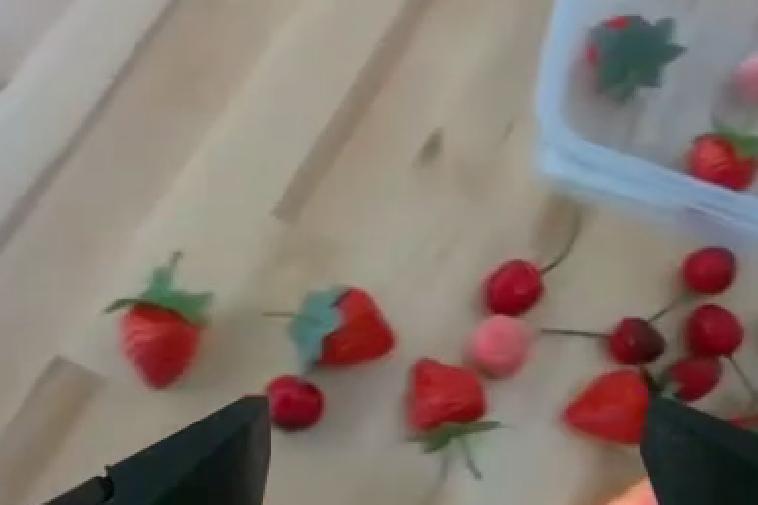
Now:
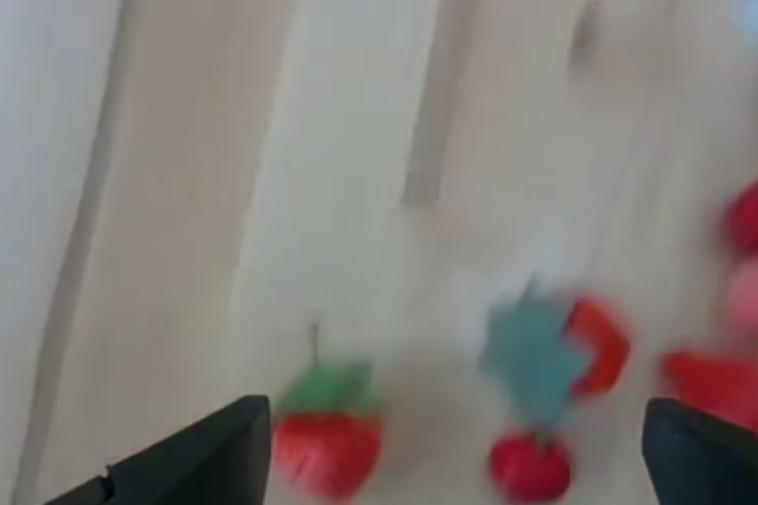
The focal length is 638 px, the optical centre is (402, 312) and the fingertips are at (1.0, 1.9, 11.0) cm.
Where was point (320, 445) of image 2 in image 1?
[151, 327]
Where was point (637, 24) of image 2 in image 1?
[469, 152]
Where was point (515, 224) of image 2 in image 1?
[344, 248]
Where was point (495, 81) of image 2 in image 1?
[363, 158]
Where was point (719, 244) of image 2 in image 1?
[478, 301]
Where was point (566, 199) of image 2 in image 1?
[383, 241]
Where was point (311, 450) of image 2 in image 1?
[144, 329]
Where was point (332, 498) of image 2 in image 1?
[152, 380]
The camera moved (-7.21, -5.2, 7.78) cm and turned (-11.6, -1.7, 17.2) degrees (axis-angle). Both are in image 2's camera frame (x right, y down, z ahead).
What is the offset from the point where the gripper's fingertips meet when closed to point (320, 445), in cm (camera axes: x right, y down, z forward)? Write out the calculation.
Same point in image 1: (151, 327)
Lens distortion: small
Without the rotation = (151, 327) rotated by (11.6, 1.7, -17.2) degrees = (168, 270)
Disparity in y = 270 − 445 = -175 px
Pixels from centre = 270 − 312 = -42 px
Depth = (focal length × move down − pixels from centre × move ahead) / disparity = (638 × (-5.2) − (-42) × 7.78) / (-175) = (-3317.6 − (-326.76)) / (-175) = -2990.84 / (-175) = 17.1 cm
Right of the camera = (x − centre x) × depth / focal length = (320 − 402) × 17.1 / 638 = -2.2 cm
Down from the camera = (y − centre y) × depth / focal length = (445 − 312) × 17.1 / 638 = 3.6 cm
Offset = (right, down, depth) − fingertips = (-2.2, 3.6, 17.1) − (1.0, 1.9, 11.0) = (-3.2, 1.7, 6.1) cm
Between the fingers? no
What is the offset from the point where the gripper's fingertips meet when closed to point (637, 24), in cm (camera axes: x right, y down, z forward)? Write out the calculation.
Same point in image 1: (469, 152)
Lens distortion: small
Without the rotation = (469, 152) rotated by (11.6, 1.7, -17.2) degrees = (419, -11)
Disparity in x = 419 − 637 = -218 px
Pixels from centre = 419 − 402 = 17 px
Depth = (focal length × move right − pixels from centre × move ahead) / disparity = (638 × (-7.21) − 17 × 7.78) / (-218) = (-4599.98 − 132.26) / (-218) = -4732.24 / (-218) = 21.7 cm
Right of the camera = (x − centre x) × depth / focal length = (637 − 402) × 21.7 / 638 = 8.0 cm
Down from the camera = (y − centre y) × depth / focal length = (24 − 312) × 21.7 / 638 = -9.8 cm
Offset = (right, down, depth) − fingertips = (8.0, -9.8, 21.7) − (1.0, 1.9, 11.0) = (7.0, -11.7, 10.7) cm
Between the fingers? no
